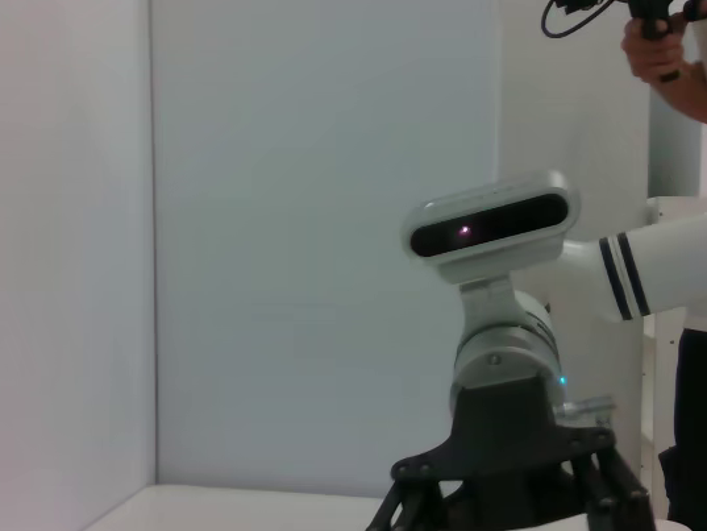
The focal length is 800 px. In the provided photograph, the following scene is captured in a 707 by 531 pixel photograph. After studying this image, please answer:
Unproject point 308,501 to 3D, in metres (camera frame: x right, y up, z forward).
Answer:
(-0.049, -0.259, 0.877)

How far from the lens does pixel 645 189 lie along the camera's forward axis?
168.8 centimetres

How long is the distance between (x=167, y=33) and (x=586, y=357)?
3.584 feet

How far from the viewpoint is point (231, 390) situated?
88.7 cm

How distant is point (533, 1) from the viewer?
66.28 inches

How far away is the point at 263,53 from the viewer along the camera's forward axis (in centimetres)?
86.1

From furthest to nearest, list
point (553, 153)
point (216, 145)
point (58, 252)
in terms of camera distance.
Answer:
point (553, 153)
point (216, 145)
point (58, 252)

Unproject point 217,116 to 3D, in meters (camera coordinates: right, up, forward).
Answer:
(-0.147, 0.161, 0.867)

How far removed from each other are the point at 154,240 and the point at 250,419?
0.225 metres

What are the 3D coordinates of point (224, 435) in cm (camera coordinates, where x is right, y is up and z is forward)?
(-14.4, -19.1, 89.3)

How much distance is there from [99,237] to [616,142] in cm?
121.7

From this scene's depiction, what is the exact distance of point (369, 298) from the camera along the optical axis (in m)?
0.863

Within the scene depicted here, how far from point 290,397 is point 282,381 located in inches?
0.77

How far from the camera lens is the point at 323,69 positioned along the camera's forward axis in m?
0.855

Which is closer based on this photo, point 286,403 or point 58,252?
point 58,252

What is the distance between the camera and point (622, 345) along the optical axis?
1601 millimetres

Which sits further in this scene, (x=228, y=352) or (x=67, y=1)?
(x=228, y=352)

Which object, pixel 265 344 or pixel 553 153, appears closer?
pixel 265 344

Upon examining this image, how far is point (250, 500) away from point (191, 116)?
0.424 meters

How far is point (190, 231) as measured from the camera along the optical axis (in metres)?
0.876

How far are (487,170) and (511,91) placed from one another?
909 millimetres

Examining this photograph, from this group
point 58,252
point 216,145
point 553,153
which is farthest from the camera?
point 553,153

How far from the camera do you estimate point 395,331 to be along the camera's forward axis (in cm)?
86.1
